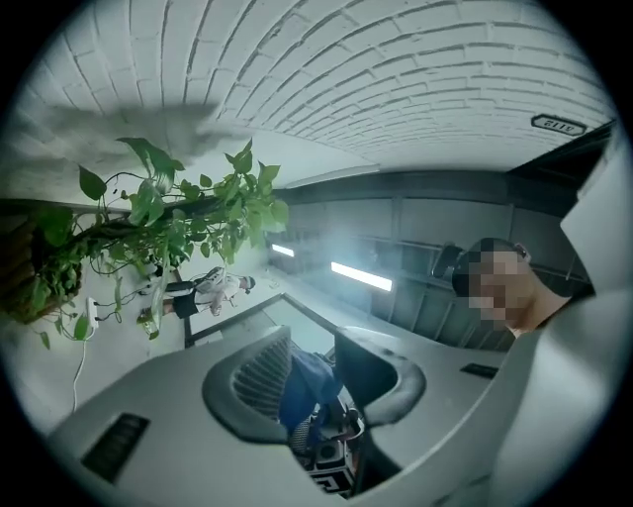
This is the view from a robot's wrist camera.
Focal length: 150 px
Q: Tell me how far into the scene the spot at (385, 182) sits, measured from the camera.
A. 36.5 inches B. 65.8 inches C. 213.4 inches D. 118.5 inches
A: B. 65.8 inches
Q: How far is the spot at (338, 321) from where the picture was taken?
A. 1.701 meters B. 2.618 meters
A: B. 2.618 meters
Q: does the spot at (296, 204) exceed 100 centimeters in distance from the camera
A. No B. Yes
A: B. Yes
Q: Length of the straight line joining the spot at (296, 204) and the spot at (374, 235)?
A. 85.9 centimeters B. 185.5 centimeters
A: B. 185.5 centimeters
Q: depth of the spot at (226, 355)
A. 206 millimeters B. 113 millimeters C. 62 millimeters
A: C. 62 millimeters
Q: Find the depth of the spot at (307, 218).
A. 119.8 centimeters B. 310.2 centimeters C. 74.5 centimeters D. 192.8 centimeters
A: B. 310.2 centimeters
